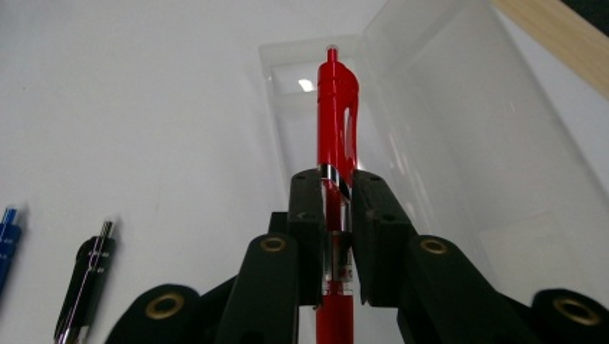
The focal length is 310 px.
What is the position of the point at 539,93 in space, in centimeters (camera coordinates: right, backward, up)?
(17.3, -22.7, 5.7)

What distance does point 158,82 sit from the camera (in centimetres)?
21.5

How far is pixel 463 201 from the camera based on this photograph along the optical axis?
19.1cm

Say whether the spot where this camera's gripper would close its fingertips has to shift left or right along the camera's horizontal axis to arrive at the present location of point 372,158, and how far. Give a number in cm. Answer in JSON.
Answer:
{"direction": "right", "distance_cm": 3.5}

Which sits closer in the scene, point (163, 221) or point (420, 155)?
point (163, 221)

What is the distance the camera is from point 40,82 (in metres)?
0.210

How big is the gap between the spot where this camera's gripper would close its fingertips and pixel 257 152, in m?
0.095

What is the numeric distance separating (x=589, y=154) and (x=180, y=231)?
0.269 meters

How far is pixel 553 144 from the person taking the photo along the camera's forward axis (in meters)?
0.211

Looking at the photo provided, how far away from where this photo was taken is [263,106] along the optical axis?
21.1cm

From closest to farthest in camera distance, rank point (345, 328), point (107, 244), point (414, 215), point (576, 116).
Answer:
point (345, 328)
point (107, 244)
point (414, 215)
point (576, 116)

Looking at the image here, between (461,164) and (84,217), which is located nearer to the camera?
(84,217)

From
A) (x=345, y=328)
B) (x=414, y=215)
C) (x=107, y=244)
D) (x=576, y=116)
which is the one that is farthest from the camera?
(x=576, y=116)

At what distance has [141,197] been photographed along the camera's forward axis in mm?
183

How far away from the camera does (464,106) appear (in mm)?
219

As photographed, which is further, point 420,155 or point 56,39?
point 56,39

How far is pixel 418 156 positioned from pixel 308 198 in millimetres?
140

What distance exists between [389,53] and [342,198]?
17.8 centimetres

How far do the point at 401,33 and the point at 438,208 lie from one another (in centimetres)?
14.1

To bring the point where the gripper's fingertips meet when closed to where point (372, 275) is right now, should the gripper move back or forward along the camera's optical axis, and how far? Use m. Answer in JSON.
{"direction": "back", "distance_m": 0.041}

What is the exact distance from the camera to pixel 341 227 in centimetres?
9.1

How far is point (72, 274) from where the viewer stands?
0.157 meters

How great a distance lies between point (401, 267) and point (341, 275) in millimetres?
20

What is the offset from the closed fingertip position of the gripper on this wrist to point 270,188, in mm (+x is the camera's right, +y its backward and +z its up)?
(-29, -76, -4)

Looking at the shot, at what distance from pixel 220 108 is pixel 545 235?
0.691ft

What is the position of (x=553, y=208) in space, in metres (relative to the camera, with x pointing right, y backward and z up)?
(0.153, -0.190, -0.023)

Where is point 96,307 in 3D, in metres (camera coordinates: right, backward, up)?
(-0.106, -0.158, -0.069)
